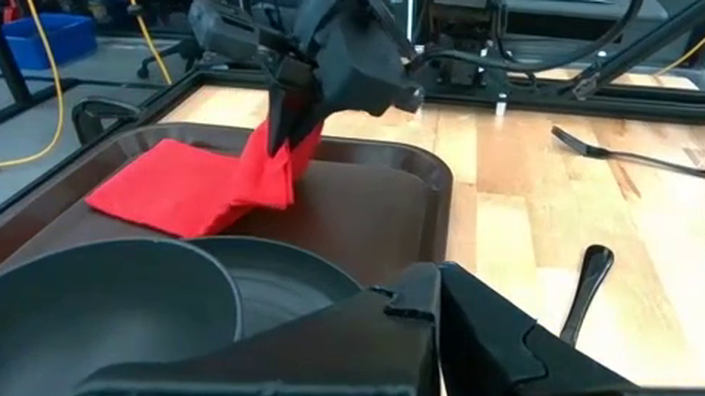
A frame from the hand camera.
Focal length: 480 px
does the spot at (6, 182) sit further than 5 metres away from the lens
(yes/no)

No

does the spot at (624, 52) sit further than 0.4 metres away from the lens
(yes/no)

Yes

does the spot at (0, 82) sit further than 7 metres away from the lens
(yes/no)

No

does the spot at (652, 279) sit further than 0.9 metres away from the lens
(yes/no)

No

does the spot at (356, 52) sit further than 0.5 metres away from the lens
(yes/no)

No

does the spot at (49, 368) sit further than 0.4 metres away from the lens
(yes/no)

No

